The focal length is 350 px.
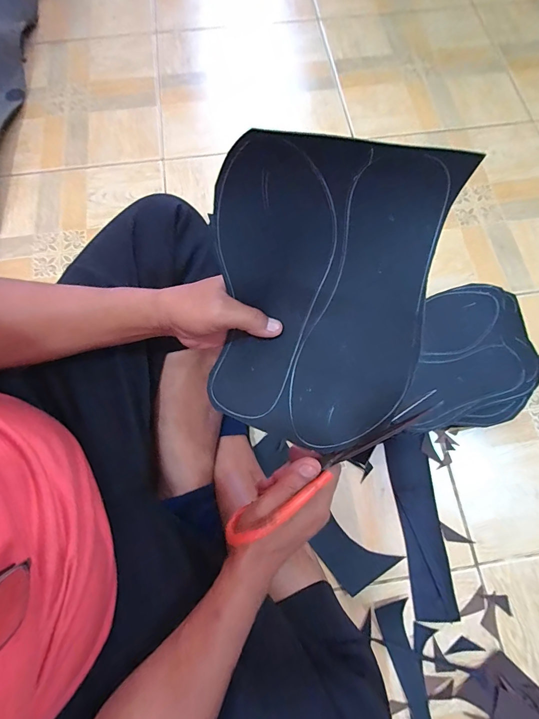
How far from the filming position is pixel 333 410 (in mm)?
313

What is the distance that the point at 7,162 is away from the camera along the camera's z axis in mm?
711

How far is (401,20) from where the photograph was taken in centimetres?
84.6

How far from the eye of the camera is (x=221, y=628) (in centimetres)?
28.6

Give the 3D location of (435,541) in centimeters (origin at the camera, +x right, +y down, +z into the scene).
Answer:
(23.8, 26.1, 49.7)

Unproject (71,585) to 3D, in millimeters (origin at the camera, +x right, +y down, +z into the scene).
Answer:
(-158, 180, 275)

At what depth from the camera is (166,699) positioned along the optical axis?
27.2 cm

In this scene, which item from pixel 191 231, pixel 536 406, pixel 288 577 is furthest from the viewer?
pixel 536 406

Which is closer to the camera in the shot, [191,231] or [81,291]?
[81,291]

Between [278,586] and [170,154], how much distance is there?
0.793m

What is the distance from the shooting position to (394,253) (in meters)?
0.284

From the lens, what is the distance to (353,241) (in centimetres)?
28.6

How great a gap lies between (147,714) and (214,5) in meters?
1.317

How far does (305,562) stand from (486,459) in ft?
1.103

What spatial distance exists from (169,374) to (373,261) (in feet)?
0.882

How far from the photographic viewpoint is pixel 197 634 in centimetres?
28.9

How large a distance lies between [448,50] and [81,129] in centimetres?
87.5

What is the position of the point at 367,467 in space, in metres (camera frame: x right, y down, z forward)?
(0.149, 0.164, 0.525)

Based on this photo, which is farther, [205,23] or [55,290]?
[205,23]

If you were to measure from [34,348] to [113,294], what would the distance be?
0.088 metres

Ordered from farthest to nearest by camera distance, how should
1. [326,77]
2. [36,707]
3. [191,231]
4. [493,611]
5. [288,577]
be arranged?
1. [326,77]
2. [493,611]
3. [191,231]
4. [288,577]
5. [36,707]

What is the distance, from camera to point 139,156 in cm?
72.4

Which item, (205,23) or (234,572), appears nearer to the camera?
(234,572)
